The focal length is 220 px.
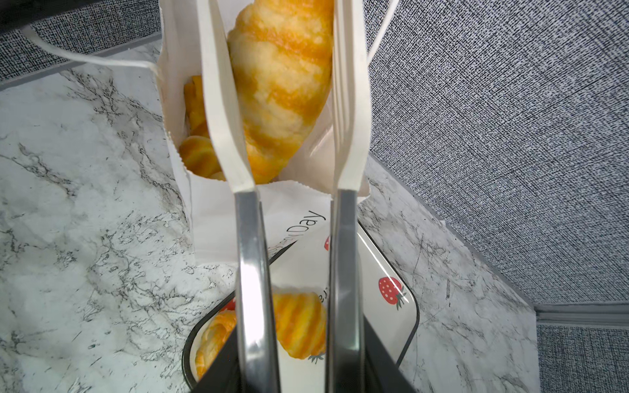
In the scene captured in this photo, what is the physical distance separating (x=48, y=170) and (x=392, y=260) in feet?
1.96

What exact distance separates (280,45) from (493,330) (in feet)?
2.34

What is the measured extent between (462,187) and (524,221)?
145mm

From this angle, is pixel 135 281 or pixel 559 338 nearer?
pixel 135 281

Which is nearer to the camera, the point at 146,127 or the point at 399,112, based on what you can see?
the point at 146,127

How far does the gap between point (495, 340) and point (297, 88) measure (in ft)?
2.29

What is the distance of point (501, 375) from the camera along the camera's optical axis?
47.2 cm

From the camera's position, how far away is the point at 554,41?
0.32m

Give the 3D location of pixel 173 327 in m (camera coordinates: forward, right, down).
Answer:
(0.291, -0.176, 0.170)

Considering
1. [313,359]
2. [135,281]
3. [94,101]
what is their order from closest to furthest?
[135,281], [313,359], [94,101]

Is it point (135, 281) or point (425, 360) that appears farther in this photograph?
point (425, 360)

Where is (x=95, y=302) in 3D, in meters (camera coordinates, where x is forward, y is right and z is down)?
(0.271, -0.261, 0.129)

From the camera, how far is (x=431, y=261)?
52.2 centimetres

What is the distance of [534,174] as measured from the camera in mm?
438

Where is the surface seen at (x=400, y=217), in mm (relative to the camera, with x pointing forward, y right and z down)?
(538, 229, 61)

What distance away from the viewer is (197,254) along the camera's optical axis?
0.805ft

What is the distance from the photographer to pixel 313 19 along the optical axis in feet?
0.32

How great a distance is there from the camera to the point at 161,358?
27.4 centimetres

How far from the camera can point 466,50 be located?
1.232ft

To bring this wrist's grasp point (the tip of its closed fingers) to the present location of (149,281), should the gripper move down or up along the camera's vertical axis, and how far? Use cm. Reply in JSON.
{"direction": "down", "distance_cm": 6.4}

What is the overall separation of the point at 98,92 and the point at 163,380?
42.3 centimetres

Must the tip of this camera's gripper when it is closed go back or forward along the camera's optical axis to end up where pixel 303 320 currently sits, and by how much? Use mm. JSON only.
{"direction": "forward", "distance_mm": 216}

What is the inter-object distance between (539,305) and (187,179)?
91.4 cm

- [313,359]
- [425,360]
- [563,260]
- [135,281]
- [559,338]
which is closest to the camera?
[135,281]

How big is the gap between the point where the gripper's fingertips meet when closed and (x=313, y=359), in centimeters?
31.0

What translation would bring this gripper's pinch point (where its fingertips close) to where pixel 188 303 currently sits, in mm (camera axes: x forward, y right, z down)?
(213, -170, 96)

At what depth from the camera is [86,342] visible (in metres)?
0.26
